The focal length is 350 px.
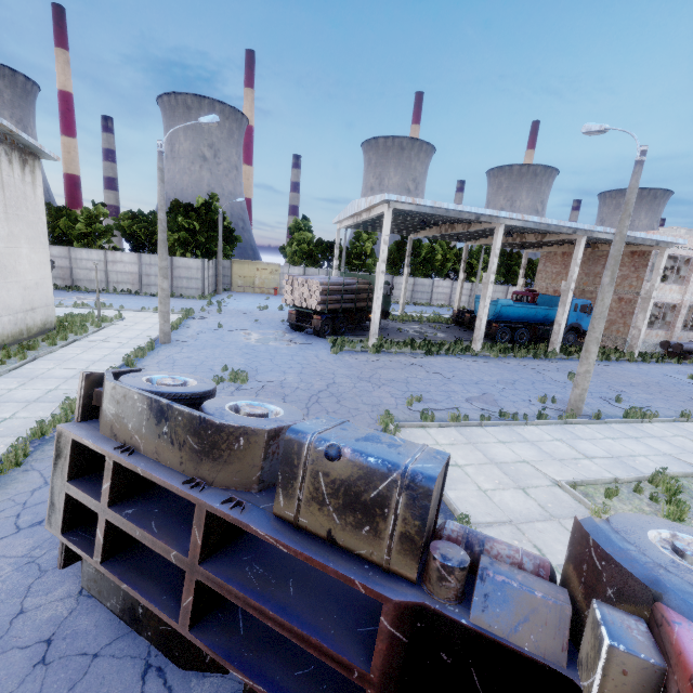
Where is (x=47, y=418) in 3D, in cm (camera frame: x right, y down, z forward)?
(-756, 182, 875)

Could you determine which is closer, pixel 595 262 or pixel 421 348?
pixel 421 348

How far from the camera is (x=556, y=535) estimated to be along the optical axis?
6.53 metres

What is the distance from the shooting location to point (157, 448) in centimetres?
395

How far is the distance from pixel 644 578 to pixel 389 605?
161cm

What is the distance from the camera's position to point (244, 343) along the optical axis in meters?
18.3

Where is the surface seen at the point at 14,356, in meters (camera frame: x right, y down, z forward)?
(-12.53, 0.39, 13.08)

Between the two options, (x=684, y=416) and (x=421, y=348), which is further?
(x=421, y=348)

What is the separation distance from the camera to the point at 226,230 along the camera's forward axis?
129 feet

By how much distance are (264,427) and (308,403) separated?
7.89 metres

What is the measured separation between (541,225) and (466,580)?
895 inches

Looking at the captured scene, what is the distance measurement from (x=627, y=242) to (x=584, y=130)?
1523 centimetres

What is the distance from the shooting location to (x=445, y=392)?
1383cm

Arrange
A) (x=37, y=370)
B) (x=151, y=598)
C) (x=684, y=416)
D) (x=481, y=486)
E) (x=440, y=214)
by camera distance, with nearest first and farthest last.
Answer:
(x=151, y=598) < (x=481, y=486) < (x=37, y=370) < (x=684, y=416) < (x=440, y=214)

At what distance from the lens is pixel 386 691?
259 centimetres

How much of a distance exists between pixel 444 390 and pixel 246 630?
461 inches

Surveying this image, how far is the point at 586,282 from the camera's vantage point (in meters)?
29.9

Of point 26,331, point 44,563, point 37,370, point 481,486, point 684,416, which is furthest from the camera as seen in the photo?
point 26,331

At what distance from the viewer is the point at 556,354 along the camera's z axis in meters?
22.9

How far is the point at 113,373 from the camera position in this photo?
16.1 feet

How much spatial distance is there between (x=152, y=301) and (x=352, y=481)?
31.4m

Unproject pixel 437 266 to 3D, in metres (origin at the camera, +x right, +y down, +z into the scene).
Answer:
(13.35, -11.61, 50.56)

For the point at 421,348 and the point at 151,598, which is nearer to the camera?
the point at 151,598
